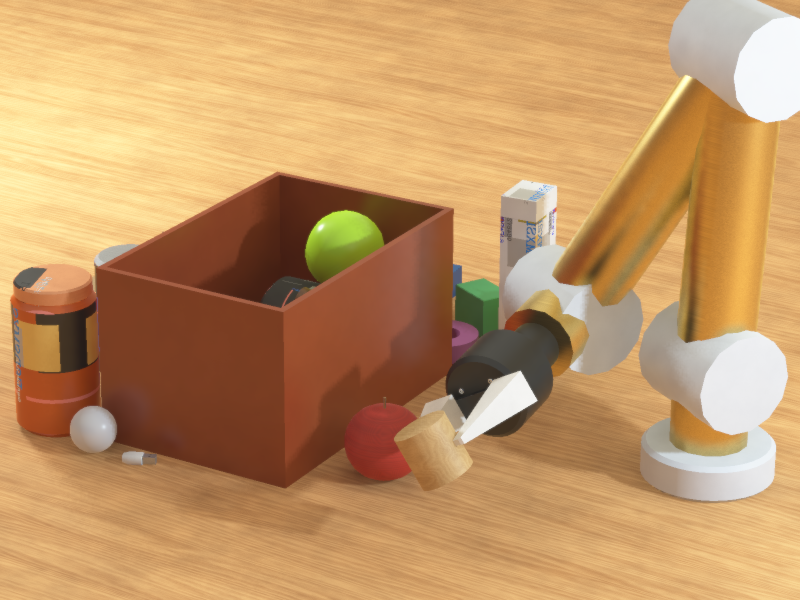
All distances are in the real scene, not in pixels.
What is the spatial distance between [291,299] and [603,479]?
1.212 feet

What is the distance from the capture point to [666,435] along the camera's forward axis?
245.5cm

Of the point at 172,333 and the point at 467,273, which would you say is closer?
the point at 172,333

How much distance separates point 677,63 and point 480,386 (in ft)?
1.07

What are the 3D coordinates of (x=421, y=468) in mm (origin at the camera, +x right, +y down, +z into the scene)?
(18, 141, 2289)

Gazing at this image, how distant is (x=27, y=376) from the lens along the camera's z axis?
2.50 metres

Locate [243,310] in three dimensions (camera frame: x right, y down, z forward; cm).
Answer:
(-13.7, 0.9, 238.8)

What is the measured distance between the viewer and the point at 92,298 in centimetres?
250.3

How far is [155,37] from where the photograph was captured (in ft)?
12.13

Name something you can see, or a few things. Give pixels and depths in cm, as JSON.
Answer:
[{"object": "plug", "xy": [139, 458], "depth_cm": 246.8}, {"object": "ball", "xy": [93, 429], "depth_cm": 247.2}]

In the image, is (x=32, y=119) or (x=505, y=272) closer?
(x=505, y=272)

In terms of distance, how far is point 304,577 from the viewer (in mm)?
2278

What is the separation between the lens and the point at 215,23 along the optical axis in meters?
3.76

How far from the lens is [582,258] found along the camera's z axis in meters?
2.44

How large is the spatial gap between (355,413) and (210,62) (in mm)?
1174

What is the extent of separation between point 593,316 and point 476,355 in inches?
5.81

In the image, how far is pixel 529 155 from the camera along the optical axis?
3.26 meters

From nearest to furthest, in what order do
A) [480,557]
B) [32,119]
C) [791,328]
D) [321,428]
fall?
[480,557], [321,428], [791,328], [32,119]
